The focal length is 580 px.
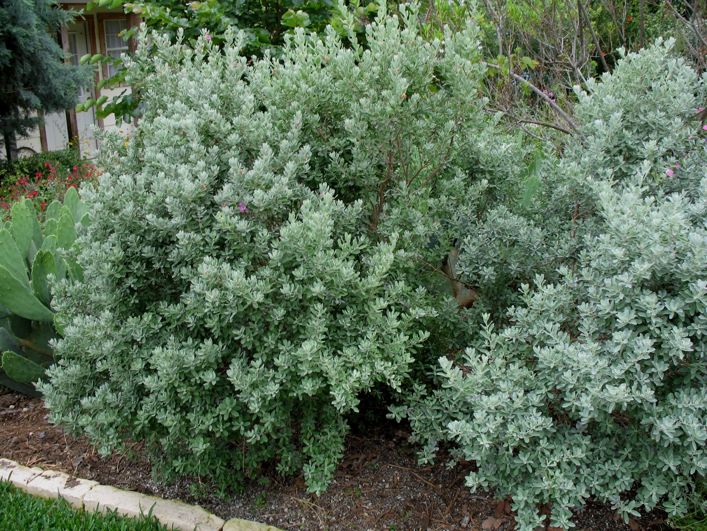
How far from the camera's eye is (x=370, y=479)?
285 cm

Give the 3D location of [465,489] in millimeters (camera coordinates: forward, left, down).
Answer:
(2801, -542, 1084)

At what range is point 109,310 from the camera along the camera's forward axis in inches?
99.9

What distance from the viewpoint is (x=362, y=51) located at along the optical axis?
322 centimetres

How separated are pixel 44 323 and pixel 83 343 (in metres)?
1.12

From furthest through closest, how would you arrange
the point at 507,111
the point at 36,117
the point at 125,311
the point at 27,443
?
the point at 36,117, the point at 507,111, the point at 27,443, the point at 125,311

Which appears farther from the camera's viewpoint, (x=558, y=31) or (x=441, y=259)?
(x=558, y=31)

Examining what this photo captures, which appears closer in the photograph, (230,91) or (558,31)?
(230,91)

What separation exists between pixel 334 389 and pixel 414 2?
1.97 meters

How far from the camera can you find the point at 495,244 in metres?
2.79

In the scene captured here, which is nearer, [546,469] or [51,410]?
[546,469]

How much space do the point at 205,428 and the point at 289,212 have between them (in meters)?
0.99

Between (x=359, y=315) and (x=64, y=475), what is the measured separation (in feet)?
5.77

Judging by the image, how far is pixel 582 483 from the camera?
2.20 meters

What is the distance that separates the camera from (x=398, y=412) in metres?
2.63

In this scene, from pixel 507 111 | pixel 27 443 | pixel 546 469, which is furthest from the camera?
pixel 507 111

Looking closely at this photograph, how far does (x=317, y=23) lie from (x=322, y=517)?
13.8 feet

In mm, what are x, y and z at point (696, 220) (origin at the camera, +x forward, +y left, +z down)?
(2314, -1372, -180)

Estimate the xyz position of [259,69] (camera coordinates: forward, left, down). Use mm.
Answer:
(3002, 488, -1015)

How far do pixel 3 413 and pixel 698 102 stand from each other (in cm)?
416

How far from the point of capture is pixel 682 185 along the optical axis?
251 cm

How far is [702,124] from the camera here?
272cm

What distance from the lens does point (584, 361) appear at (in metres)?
1.99
